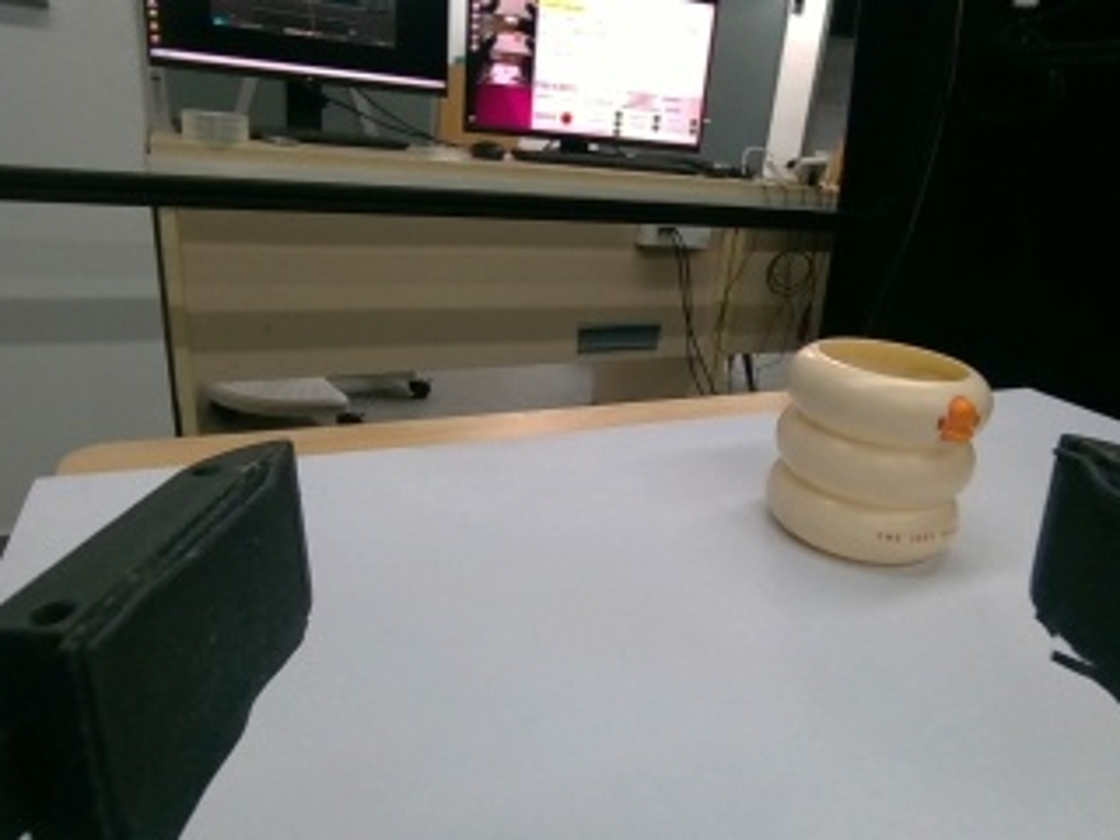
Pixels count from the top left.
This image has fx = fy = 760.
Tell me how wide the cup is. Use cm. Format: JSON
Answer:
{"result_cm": 9.6}
